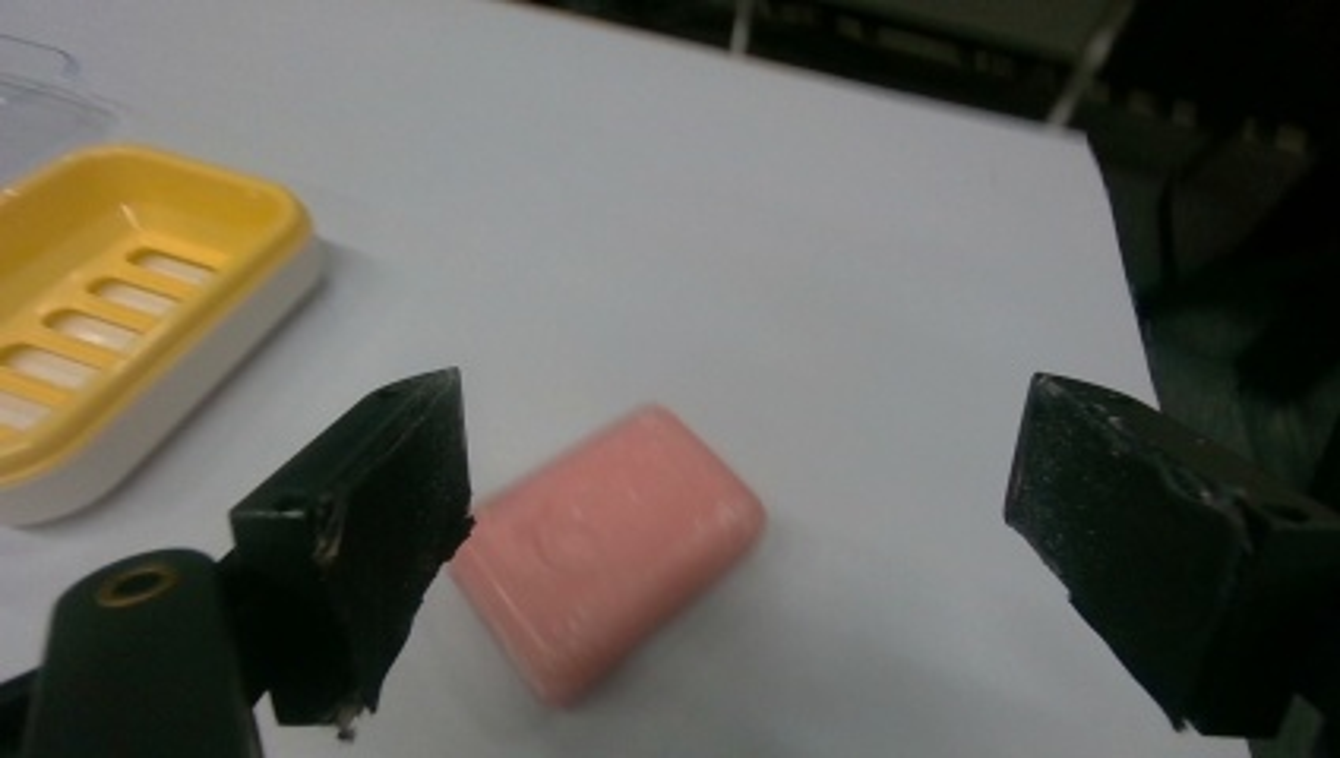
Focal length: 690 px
Question: To grasp the pink soap bar, what opening width is needed? Reply in plain English.
Answer: The pink soap bar is approximately 51mm in width.

Question: I'm curious how long the pink soap bar is. Reply in plain English.
Answer: The longest measurement of the pink soap bar is around 75mm.

Question: If I'm looking through this camera, how far away is the yellow soap dish? Reply in plain English.
Answer: The range from the camera to the yellow soap dish is 250mm.

